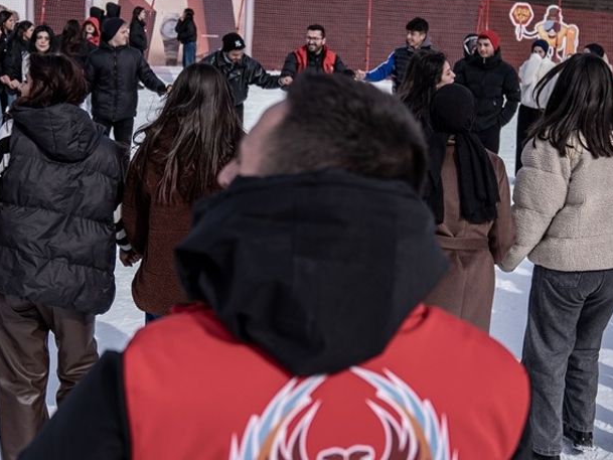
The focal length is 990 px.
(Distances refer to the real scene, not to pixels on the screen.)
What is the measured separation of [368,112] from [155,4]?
2060 centimetres

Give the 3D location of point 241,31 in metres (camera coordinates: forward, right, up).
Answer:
(21.73, -1.44, 4.32)

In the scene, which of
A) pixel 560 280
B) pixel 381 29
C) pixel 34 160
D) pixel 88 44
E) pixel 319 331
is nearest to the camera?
pixel 319 331

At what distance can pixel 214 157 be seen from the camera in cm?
394

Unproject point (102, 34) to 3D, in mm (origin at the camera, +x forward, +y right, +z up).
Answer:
(10666, -2207, 2103)

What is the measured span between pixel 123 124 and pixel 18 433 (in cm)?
729

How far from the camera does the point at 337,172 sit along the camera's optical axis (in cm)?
135

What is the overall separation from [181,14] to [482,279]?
18.0 m

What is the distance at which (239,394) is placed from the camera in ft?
4.29

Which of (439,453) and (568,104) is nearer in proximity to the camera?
(439,453)

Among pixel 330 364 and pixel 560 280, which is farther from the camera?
pixel 560 280

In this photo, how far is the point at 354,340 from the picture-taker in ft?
4.28

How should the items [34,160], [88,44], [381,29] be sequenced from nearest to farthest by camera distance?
[34,160], [88,44], [381,29]

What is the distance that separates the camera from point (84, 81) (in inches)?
152

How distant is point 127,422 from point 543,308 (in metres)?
3.57

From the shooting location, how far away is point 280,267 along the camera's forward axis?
1275mm

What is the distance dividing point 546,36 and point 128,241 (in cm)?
1975

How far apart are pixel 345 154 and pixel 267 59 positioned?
67.9 ft

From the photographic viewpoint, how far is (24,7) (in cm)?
2106

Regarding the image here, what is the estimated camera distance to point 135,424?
1279 mm

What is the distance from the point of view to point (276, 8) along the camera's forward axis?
71.7 ft

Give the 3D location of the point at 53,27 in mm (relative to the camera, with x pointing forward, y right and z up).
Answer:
(20923, -5362, 4287)
